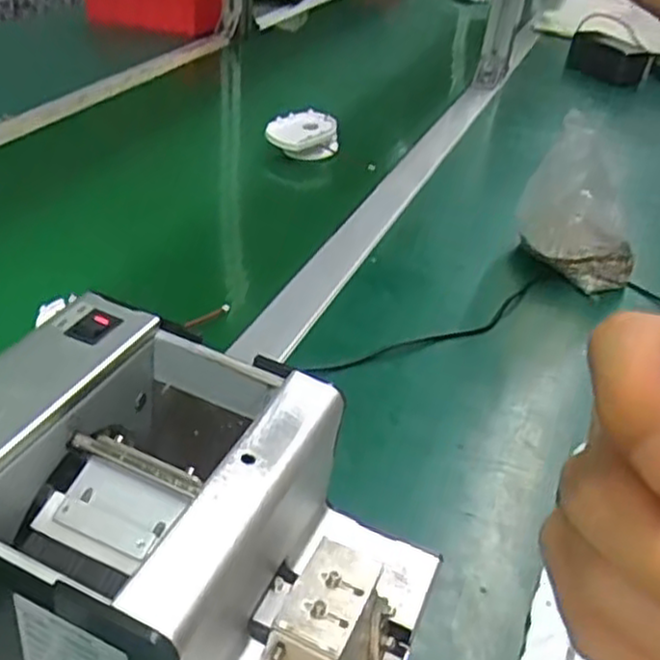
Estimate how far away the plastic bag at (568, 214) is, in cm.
63.8
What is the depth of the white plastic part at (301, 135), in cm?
88.2
